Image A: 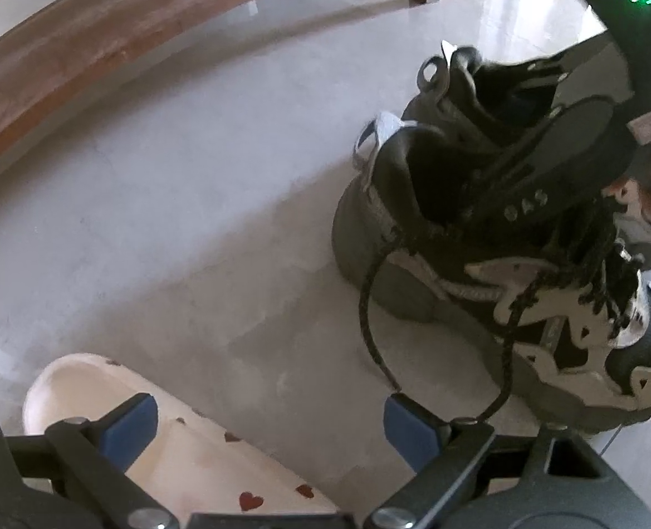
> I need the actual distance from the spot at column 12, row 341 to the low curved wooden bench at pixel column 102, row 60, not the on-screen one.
9.2 inches
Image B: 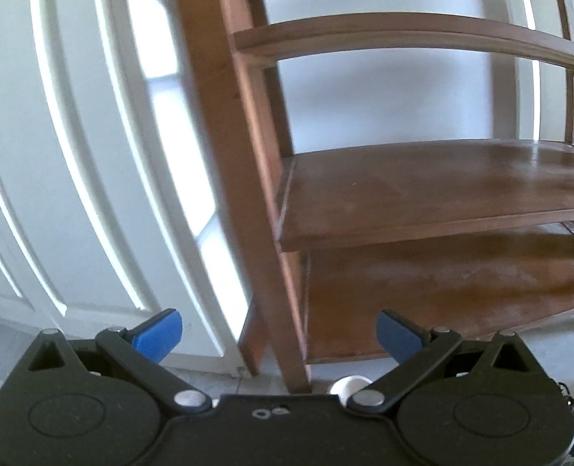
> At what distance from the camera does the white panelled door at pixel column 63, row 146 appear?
11.8 inches
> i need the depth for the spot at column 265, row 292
13.5 inches
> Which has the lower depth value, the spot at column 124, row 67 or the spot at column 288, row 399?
the spot at column 288, row 399
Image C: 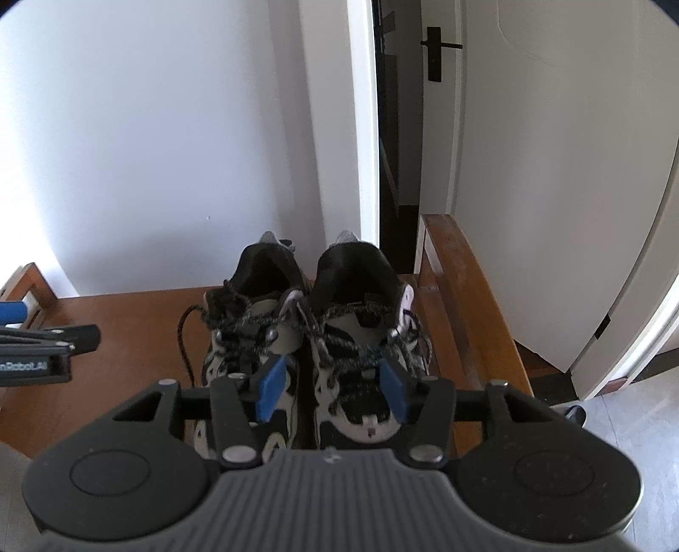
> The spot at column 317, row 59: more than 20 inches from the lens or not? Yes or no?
no
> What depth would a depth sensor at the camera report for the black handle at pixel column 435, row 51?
27.3 inches
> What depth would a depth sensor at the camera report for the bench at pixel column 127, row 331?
13.7 inches
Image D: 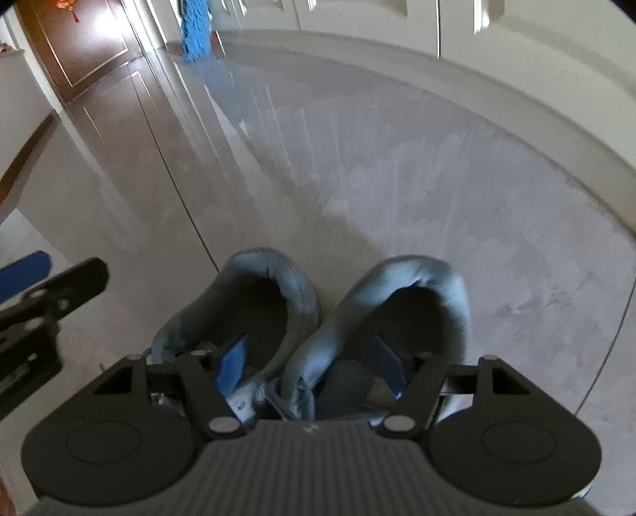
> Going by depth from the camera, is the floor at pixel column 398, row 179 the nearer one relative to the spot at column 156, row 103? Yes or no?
yes
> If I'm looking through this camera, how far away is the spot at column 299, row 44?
24.5 inches
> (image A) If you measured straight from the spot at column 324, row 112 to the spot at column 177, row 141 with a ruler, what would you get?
5.2 inches
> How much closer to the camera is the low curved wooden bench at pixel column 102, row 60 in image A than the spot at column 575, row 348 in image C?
22.8 inches
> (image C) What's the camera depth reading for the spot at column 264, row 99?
12.9 inches
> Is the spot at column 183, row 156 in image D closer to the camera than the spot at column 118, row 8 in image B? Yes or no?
no
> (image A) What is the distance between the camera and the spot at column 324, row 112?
13.7 inches
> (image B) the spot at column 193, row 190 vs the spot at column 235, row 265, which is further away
the spot at column 235, row 265
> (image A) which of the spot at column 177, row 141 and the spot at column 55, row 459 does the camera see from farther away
the spot at column 177, row 141
